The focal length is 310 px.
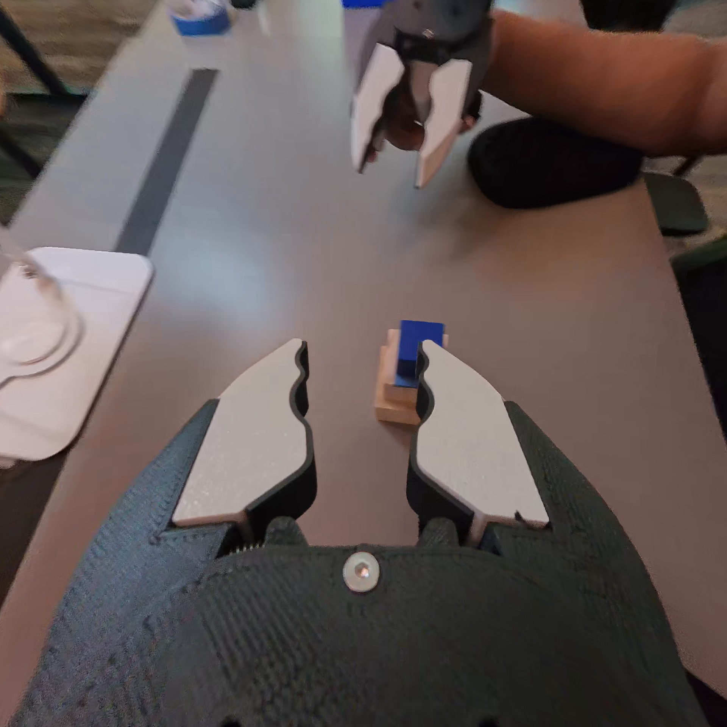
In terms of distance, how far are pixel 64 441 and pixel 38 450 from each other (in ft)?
0.077

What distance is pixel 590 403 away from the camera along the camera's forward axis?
267mm

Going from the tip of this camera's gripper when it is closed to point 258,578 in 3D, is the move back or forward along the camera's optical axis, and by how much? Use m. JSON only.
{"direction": "back", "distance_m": 0.096}

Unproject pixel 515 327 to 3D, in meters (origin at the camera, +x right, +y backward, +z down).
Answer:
(0.148, -0.296, -0.035)

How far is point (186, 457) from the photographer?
0.073m

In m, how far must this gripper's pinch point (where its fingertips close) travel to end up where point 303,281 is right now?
0.211

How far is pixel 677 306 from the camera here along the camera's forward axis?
0.294 m

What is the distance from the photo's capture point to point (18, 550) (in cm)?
24.8

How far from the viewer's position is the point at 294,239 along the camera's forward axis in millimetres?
349

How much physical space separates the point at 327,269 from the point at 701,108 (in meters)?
0.413

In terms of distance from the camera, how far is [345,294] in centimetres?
32.0

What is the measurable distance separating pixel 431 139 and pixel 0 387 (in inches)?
18.00

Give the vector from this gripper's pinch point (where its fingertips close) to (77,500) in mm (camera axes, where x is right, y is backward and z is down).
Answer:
(-243, -115, 125)

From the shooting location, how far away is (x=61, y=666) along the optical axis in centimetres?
4.3

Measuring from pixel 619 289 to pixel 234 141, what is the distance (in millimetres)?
500

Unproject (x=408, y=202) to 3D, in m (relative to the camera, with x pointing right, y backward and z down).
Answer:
(0.053, -0.360, -0.190)

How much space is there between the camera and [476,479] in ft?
0.227

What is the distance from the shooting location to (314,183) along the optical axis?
37.9 centimetres

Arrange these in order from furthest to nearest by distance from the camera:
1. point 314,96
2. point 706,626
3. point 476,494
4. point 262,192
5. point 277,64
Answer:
point 277,64 → point 314,96 → point 262,192 → point 706,626 → point 476,494

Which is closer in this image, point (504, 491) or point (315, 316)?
point (504, 491)

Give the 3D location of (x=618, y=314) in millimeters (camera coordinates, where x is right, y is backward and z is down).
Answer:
(246, -295, -47)

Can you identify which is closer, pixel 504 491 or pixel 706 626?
pixel 504 491

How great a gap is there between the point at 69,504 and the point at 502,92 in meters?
0.573

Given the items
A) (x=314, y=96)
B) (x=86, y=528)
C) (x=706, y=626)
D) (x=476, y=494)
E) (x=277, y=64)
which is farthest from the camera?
(x=277, y=64)

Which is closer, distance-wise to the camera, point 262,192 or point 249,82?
point 262,192

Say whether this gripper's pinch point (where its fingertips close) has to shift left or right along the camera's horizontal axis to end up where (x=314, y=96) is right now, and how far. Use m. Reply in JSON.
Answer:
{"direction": "left", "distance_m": 0.070}

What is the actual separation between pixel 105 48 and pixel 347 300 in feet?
9.389
